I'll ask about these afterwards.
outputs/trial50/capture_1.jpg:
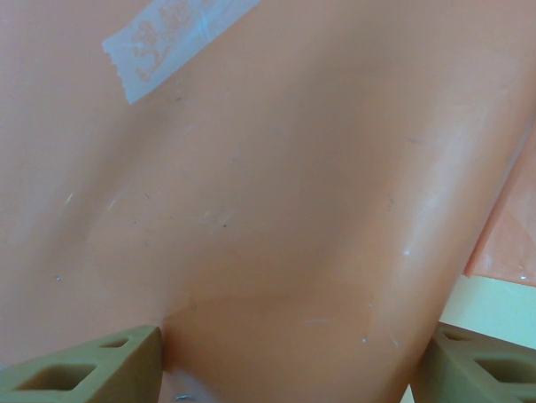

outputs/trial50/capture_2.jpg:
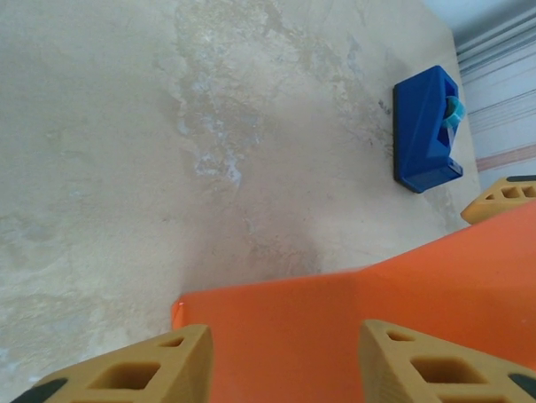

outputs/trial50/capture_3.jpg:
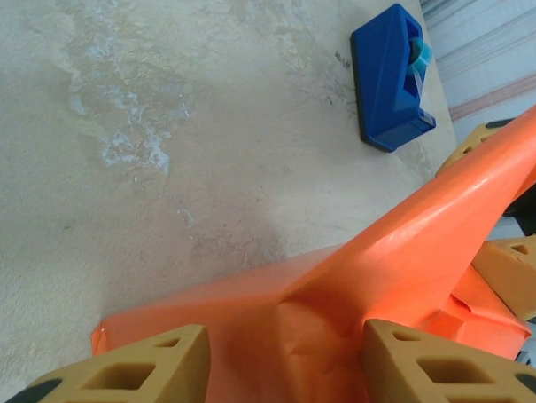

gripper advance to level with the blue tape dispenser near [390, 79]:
0.340 m.
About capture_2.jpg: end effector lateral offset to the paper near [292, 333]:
0.004 m right.
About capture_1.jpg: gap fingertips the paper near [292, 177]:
0.044 m.
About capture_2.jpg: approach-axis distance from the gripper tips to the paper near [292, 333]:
0.043 m.
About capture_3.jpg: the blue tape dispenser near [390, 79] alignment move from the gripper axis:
0.119 m right, 0.035 m up.
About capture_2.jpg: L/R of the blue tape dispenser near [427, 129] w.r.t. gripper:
Right.
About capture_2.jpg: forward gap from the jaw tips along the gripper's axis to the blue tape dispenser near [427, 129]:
0.366 m.
